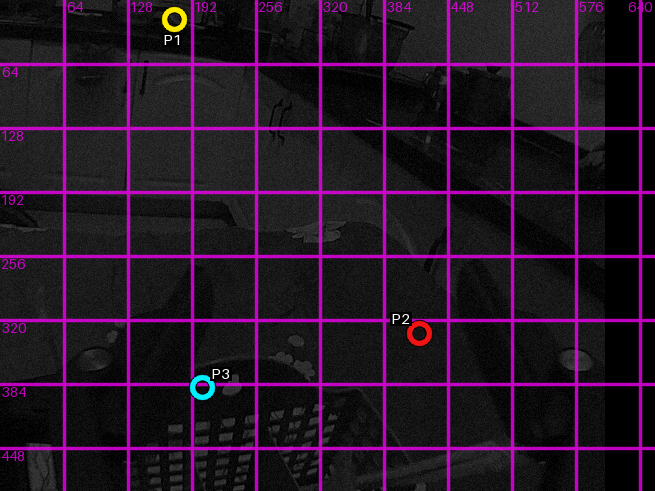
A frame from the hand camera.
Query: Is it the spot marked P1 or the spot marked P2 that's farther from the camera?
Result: the spot marked P1
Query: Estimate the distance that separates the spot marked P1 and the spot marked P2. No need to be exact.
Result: 182 centimetres
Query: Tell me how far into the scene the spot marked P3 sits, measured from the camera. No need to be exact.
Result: 22 centimetres
